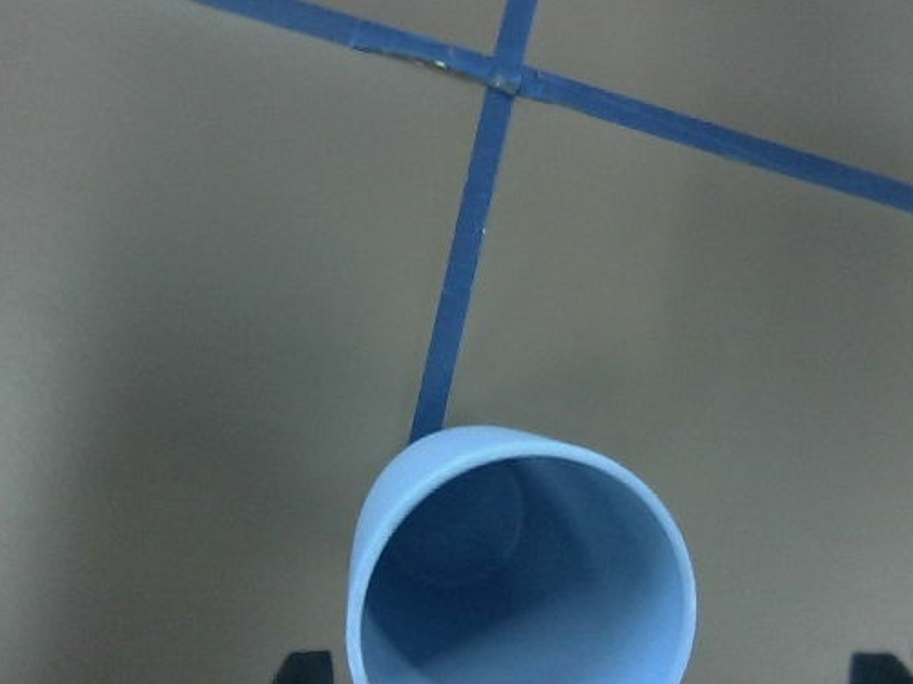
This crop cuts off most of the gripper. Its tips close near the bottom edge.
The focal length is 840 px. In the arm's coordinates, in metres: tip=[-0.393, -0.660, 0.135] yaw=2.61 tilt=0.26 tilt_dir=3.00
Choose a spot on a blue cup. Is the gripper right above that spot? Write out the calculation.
Blue cup: pixel (523, 590)
Where the gripper would land: (467, 536)
Error right in the image: about 0.014 m
Error up in the image: about -0.014 m
Image right, in the arm's axes = (cos(yaw), sin(yaw)) = (cos(2.61), sin(2.61)) = (-0.862, 0.507)
Image up, in the arm's axes = (-sin(yaw), cos(yaw)) = (-0.507, -0.862)
Move = error right * image right + error up * image up = 0.014 * (-0.862, 0.507) + (-0.014) * (-0.507, -0.862) = (-0.005, 0.019) m
Goal = tip + move = (-0.393, -0.660) + (-0.005, 0.019) = (-0.398, -0.641) m
Distance to move = sqrt((-0.005)^2 + 0.019^2) = 0.01965 m
Lined up (within 0.02 m)? 0.01965 < 0.02, so yes
